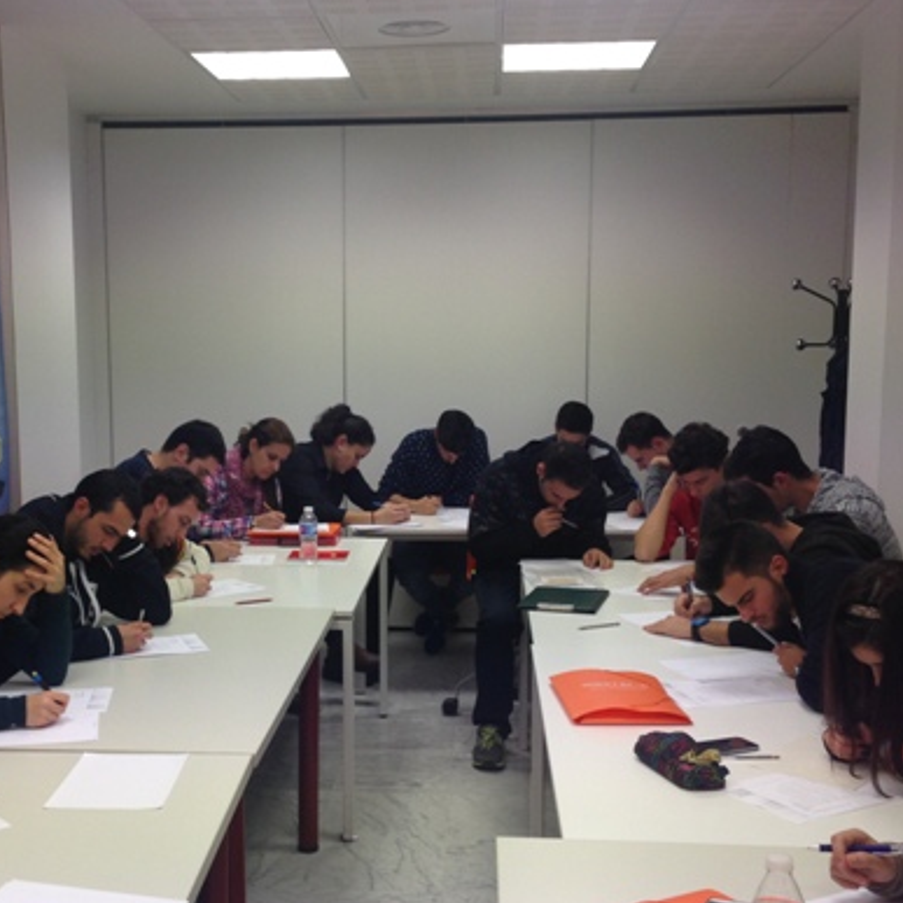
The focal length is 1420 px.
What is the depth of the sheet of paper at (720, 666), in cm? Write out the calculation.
Edges: (660, 664), (778, 664)
Physical span ≈ 28.9 cm
Apparent span = 778 − 660 = 118 px
Distance from the camera = focal length × physical span / apparent span = 1420 × 28.9 / 118 = 347.8 cm
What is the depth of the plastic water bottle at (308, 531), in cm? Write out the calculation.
Edges: (307, 506), (308, 563)
Physical span ≈ 19.8 cm
Apparent span = √((308 − 307)² + (563 − 506)²) = 57 px
Distance from the camera = focal length × physical span / apparent span = 1420 × 19.8 / 57 = 493.3 cm
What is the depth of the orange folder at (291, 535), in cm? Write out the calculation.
Edges: (247, 535), (342, 535)
Physical span ≈ 36.7 cm
Apparent span = 342 − 247 = 95 px
Distance from the camera = focal length × physical span / apparent span = 1420 × 36.7 / 95 = 548.6 cm
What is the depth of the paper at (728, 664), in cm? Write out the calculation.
Edges: (662, 667), (776, 660)
Physical span ≈ 28.1 cm
Apparent span = √((776 − 662)² + (667 − 660)²) = 114 px
Distance from the camera = focal length × physical span / apparent span = 1420 × 28.1 / 114 = 350.0 cm
